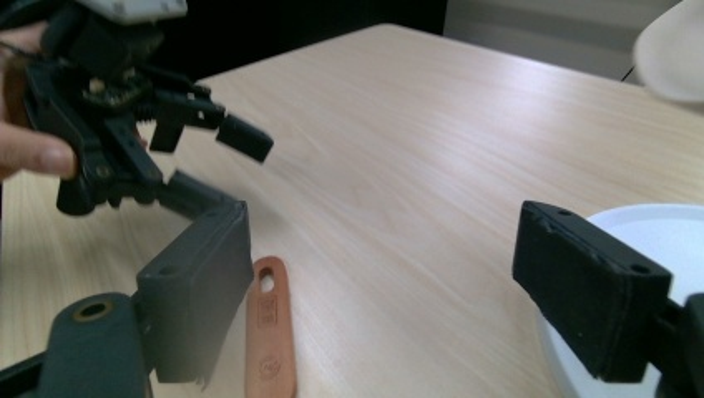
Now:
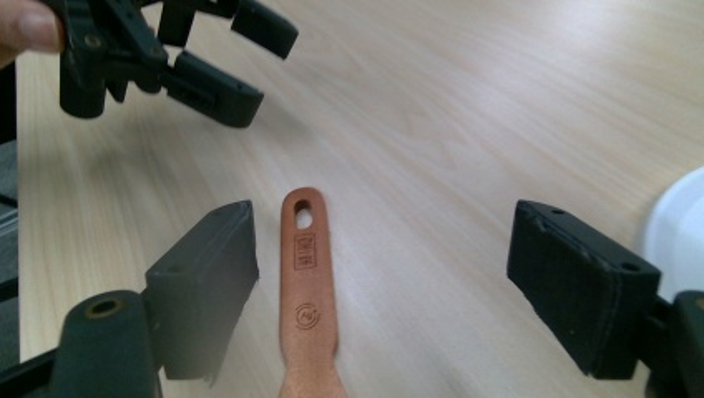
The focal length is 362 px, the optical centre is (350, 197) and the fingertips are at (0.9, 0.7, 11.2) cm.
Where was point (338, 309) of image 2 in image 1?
[296, 360]
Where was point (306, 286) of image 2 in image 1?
[268, 341]
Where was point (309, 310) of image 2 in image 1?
[271, 362]
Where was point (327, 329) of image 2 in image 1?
[286, 377]
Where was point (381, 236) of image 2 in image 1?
[334, 294]
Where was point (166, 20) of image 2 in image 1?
[158, 134]
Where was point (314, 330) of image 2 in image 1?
[275, 380]
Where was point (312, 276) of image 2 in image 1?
[274, 332]
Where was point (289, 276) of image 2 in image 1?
[254, 334]
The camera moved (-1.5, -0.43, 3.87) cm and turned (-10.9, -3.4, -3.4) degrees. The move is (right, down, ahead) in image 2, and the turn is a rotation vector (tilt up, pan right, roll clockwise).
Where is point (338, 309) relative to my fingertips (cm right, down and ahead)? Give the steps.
In image 1: (296, 360)
Lens distortion: small
With the camera's turn undone = (296, 360) rotated by (10.9, 3.4, 3.4) degrees = (314, 279)
Shift in y = 279 - 309 = -30 px
Pixels from centre = 279 - 197 = 82 px
Depth = (focal length * move down - pixels from centre * move ahead) / shift = (362 * (-0.43) - 82 * 3.87) / (-30) = (-155.66 - 317.34) / (-30) = -473 / (-30) = 15.8 cm
Right of the camera = (x - centre x) * depth / focal length = (338 - 350) * 15.8 / 362 = -0.5 cm
Down from the camera = (y - centre y) * depth / focal length = (309 - 197) * 15.8 / 362 = 4.9 cm
Offset = (right, down, depth) - fingertips = (-0.5, 4.9, 15.8) - (0.9, 0.7, 11.2) = (-1.4, 4.2, 4.6) cm
Between the fingers? no
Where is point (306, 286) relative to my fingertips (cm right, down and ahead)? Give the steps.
In image 1: (268, 341)
Lens distortion: small
With the camera's turn undone = (268, 341) rotated by (10.9, 3.4, 3.4) degrees = (288, 261)
Shift in y = 261 - 286 = -25 px
Pixels from centre = 261 - 197 = 64 px
Depth = (focal length * move down - pixels from centre * move ahead) / shift = (362 * (-0.43) - 64 * 3.87) / (-25) = (-155.66 - 247.68) / (-25) = -403.34 / (-25) = 16.1 cm
Right of the camera = (x - centre x) * depth / focal length = (306 - 350) * 16.1 / 362 = -2.0 cm
Down from the camera = (y - centre y) * depth / focal length = (286 - 197) * 16.1 / 362 = 4.0 cm
Offset = (right, down, depth) - fingertips = (-2.0, 4.0, 16.1) - (0.9, 0.7, 11.2) = (-2.9, 3.3, 4.9) cm
Between the fingers? no
